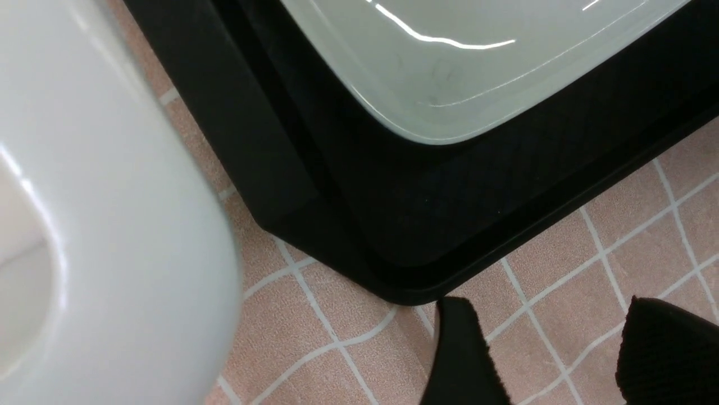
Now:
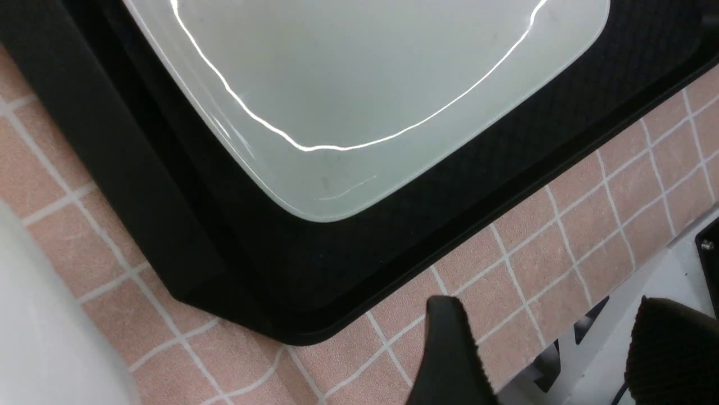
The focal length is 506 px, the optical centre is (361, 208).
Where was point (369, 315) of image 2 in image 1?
[506, 266]
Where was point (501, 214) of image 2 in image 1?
[671, 148]
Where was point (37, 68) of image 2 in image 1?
out of view
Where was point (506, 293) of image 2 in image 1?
[674, 253]
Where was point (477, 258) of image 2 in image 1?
[638, 206]
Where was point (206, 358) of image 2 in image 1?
[321, 294]
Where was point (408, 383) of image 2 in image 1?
[552, 355]
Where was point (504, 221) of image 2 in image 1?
[671, 161]
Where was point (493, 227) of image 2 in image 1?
[658, 168]
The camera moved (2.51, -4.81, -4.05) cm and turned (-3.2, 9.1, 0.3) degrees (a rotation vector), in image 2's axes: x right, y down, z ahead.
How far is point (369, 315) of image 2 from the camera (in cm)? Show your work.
In image 1: (506, 266)
Lens distortion: small
Corrected for the turn = (506, 266) rotated by (3.2, -9.1, -0.3) degrees = (422, 236)
Disparity in y = 236 − 315 = -79 px
Pixels from centre = 236 − 208 = 28 px
Depth = (focal length × move down − pixels from centre × move ahead) / disparity = (506 × (-4.81) − 28 × (-4.05)) / (-79) = (-2433.86 − (-113.4)) / (-79) = -2320.46 / (-79) = 29.4 cm
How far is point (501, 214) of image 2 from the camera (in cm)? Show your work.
In image 1: (671, 148)
Lens distortion: small
Corrected for the turn = (671, 148) rotated by (3.2, -9.1, -0.3) degrees = (571, 124)
Disparity in y = 124 − 214 = -90 px
Pixels from centre = 124 − 208 = -84 px
Depth = (focal length × move down − pixels from centre × move ahead) / disparity = (506 × (-4.81) − (-84) × (-4.05)) / (-90) = (-2433.86 − 340.2) / (-90) = -2774.06 / (-90) = 30.8 cm
